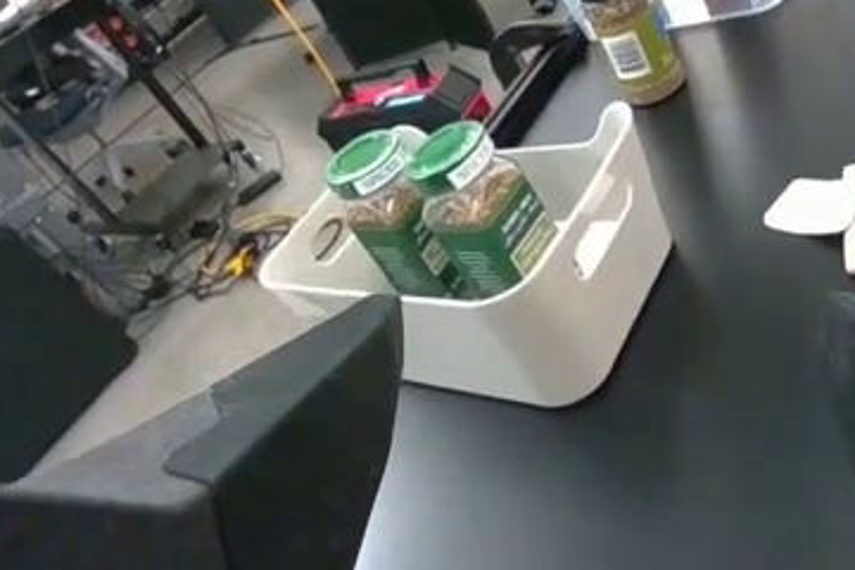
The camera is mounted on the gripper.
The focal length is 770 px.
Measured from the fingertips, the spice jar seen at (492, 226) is 260 mm away.
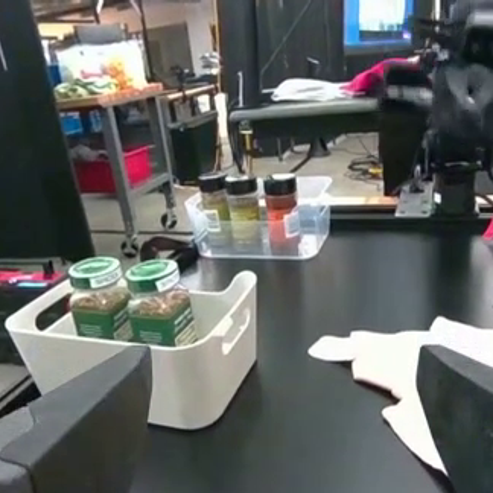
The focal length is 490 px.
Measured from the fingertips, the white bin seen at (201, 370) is 261 mm away.
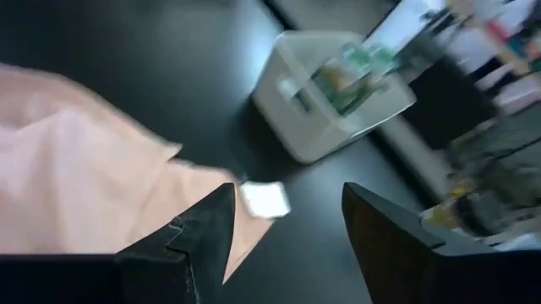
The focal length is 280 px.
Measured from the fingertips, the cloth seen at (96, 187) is 154 mm away.
